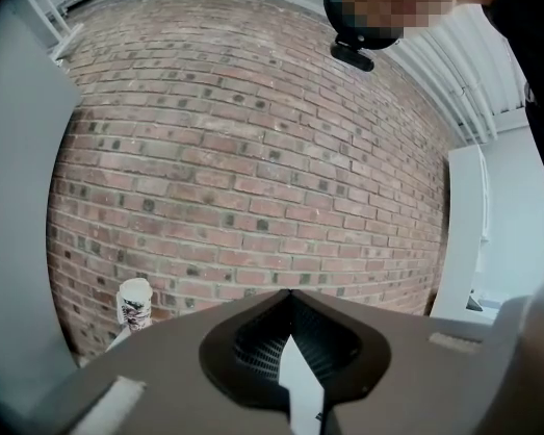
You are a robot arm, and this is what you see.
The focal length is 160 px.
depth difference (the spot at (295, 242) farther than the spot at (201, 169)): 2.9 inches
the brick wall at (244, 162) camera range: 18.5 inches
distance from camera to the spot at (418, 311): 29.4 inches
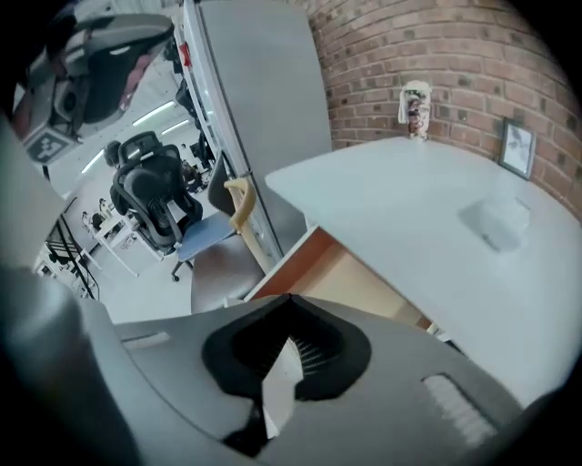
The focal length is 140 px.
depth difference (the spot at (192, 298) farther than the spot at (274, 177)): 7.3 inches
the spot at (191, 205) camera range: 38.0 inches
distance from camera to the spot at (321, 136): 24.3 inches
